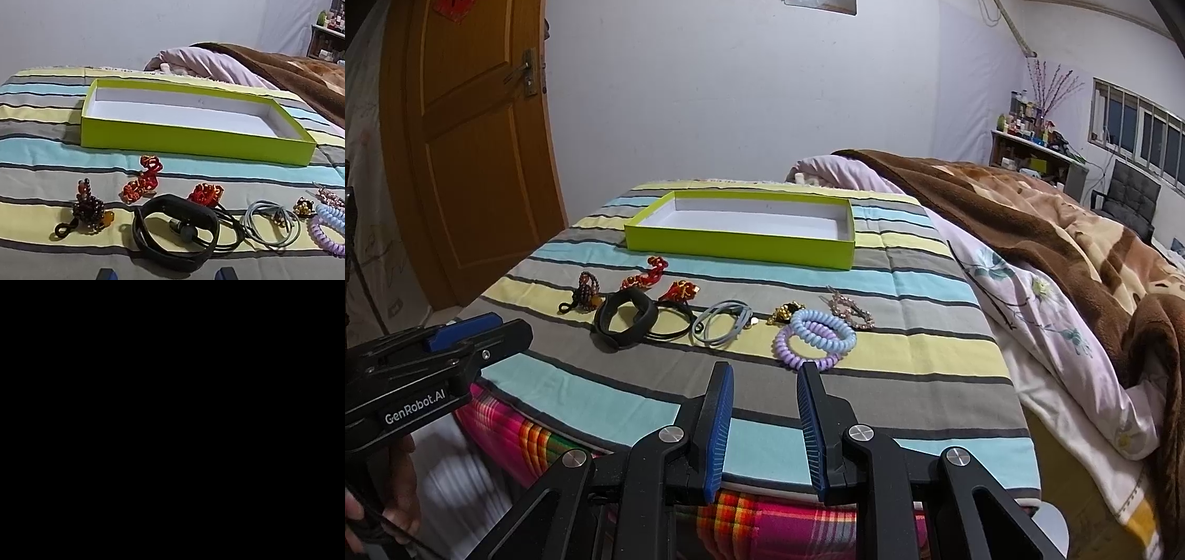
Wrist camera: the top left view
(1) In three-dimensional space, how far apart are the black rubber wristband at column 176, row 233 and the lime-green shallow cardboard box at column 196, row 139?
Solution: 13.2 cm.
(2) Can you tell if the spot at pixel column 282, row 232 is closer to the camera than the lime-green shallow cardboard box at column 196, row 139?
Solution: Yes.
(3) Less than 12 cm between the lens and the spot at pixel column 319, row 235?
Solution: No.
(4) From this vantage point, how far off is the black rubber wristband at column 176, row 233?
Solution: 23.8 cm.
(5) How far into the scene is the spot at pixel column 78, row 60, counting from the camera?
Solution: 143.0 cm.
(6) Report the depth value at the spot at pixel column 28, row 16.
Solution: 119.4 cm.
